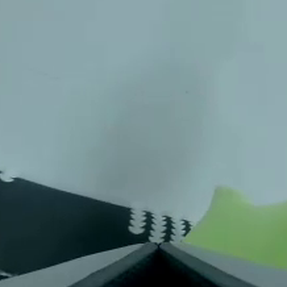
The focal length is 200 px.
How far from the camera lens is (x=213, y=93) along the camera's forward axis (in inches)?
20.02

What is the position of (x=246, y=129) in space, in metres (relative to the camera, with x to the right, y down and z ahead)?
(0.306, -0.043, 0.548)

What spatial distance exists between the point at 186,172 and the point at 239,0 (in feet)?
1.680

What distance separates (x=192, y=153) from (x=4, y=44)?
1.894 ft

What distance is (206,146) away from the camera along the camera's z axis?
1.795ft

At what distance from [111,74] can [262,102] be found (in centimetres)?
43.7

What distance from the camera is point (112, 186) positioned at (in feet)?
1.791

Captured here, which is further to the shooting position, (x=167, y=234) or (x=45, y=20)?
(x=167, y=234)

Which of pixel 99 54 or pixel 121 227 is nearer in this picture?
pixel 99 54

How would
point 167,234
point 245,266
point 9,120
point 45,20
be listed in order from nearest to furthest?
1. point 245,266
2. point 45,20
3. point 9,120
4. point 167,234

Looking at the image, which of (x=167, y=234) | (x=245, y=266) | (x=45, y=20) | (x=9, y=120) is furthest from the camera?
(x=167, y=234)

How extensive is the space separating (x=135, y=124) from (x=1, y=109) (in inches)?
13.87

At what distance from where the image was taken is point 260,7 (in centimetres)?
45.4

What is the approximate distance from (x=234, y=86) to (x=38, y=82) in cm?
51.4

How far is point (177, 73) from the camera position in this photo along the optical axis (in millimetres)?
485

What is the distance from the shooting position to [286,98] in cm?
53.5

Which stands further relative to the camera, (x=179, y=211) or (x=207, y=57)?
(x=179, y=211)

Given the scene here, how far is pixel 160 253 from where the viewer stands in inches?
3.84

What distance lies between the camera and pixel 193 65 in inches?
19.05

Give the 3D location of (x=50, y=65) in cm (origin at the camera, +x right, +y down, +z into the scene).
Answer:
(-22.7, -19.2, 44.8)

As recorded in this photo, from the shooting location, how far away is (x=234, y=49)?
482 millimetres

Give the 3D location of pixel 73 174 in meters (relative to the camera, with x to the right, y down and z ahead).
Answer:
(-0.192, 0.084, 0.524)

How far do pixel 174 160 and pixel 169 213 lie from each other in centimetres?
17.9
